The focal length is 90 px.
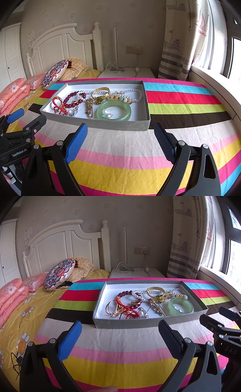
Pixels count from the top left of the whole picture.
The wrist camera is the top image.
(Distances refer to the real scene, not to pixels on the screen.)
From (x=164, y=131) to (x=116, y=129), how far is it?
4.44 inches

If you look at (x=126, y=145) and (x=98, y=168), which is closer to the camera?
(x=98, y=168)

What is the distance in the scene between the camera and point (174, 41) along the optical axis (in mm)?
521

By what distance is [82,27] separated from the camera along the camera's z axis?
75.7 centimetres

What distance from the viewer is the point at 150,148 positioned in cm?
14.5

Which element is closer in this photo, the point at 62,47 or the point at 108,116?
the point at 108,116

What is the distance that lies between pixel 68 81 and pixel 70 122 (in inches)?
12.26

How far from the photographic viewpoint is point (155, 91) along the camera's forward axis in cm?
30.0

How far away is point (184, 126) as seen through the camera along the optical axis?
6.82 inches

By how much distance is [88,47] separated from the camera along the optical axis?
871 millimetres

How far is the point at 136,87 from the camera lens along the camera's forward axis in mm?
303

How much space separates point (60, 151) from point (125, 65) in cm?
104.3

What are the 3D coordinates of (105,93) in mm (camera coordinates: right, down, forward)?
(-49, -20, 289)

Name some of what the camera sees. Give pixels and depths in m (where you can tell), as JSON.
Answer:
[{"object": "green jade bangle", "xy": [113, 110]}, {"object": "pearl necklace", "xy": [135, 94]}, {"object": "red cord bracelet", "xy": [56, 101]}, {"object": "gold brooch", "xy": [88, 108], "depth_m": 0.233}, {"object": "striped cloth", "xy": [120, 144], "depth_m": 0.156}, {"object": "gold bangle", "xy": [101, 92]}]

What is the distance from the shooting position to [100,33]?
2.584 feet

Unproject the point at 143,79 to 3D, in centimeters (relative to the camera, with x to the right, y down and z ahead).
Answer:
(9.2, -8.2, 37.3)

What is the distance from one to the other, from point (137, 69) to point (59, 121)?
2.621ft

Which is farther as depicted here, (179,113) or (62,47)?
(62,47)
